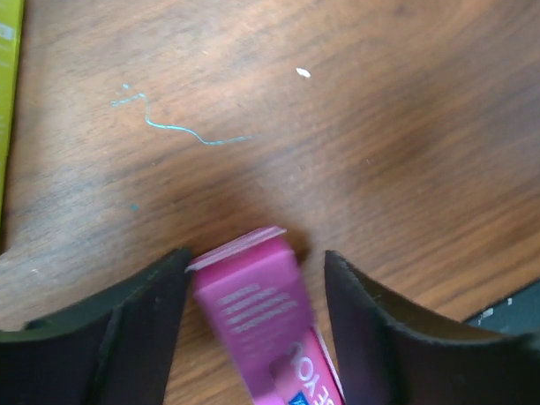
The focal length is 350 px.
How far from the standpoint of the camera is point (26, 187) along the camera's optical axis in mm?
132

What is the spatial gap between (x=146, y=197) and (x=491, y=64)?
176 mm

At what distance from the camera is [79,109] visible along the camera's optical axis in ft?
0.430

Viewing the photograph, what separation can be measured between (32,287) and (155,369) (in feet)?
0.253

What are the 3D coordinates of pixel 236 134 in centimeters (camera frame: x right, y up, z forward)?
(-1.4, 2.9, 14.6)

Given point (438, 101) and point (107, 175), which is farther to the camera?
point (438, 101)

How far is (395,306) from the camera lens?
8.6 centimetres

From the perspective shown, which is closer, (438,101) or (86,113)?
(86,113)

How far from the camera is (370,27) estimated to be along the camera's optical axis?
14.9 cm

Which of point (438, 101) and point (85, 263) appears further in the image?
point (438, 101)

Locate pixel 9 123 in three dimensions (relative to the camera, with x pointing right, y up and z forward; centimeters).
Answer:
(-9.3, 2.8, 12.3)

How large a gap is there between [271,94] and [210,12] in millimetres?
39

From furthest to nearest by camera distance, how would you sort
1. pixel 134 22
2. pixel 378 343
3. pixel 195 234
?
1. pixel 195 234
2. pixel 134 22
3. pixel 378 343

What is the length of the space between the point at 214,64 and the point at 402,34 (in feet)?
0.283

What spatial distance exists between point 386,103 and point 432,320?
11.1 cm

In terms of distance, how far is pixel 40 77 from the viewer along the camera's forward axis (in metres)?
0.126

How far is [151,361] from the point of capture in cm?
9.6

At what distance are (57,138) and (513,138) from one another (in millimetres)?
217

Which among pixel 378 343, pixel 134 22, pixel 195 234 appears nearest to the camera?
pixel 378 343

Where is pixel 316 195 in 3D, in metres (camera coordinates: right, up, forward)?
(0.022, 0.003, 0.160)

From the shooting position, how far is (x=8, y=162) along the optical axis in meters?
0.129

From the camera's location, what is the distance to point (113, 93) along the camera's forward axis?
0.133 metres

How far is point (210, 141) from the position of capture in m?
0.145
